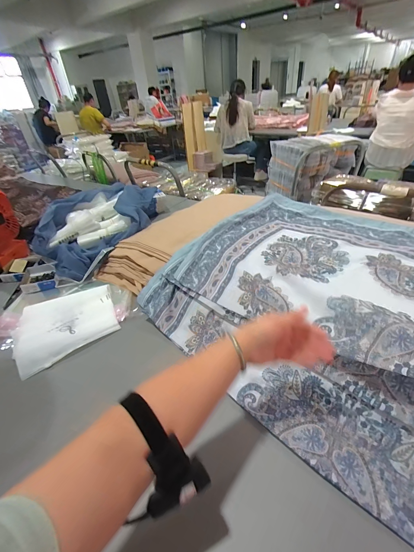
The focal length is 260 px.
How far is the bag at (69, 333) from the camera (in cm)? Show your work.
Edges: (12, 351), (111, 299)
Physical size ≈ 30.2 cm
Size in the image = √((111 − 12)² + (351 − 299)²) = 112 px
Depth = focal length × physical size ÷ size in the image = 260 × 30.2 ÷ 112 = 70.1 cm
